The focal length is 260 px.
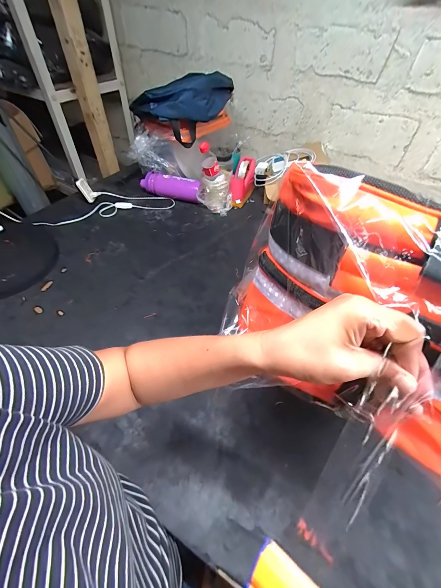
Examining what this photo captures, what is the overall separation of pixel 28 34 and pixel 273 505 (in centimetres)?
149.6

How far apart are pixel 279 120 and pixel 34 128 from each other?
41.55 inches

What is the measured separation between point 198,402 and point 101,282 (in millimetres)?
426

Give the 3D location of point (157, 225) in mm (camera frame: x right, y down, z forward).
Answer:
(-217, -237, 894)

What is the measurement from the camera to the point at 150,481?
426mm

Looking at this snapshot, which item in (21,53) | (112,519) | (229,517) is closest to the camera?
(112,519)

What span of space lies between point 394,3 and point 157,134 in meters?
0.795

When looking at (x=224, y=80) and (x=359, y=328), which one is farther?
(x=224, y=80)

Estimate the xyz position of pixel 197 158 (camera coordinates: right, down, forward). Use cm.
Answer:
(-8.5, -50.0, 95.4)

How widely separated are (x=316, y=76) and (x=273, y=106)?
18.7 centimetres

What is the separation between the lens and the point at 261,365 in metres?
0.211

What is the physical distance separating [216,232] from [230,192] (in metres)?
0.165

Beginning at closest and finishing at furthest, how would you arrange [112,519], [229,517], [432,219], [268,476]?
[432,219]
[112,519]
[229,517]
[268,476]

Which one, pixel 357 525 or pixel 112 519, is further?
pixel 357 525

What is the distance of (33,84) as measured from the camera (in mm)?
1029

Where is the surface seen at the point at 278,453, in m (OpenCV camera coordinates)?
(0.105, 0.288, 0.471)

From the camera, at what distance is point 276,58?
0.973m

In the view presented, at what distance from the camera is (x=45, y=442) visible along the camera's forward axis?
206 mm

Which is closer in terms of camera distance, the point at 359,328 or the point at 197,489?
the point at 359,328

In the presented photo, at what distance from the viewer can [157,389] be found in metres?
0.290

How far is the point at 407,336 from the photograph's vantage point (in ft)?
0.573

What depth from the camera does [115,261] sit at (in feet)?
2.550

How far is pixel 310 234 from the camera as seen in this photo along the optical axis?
0.233 m
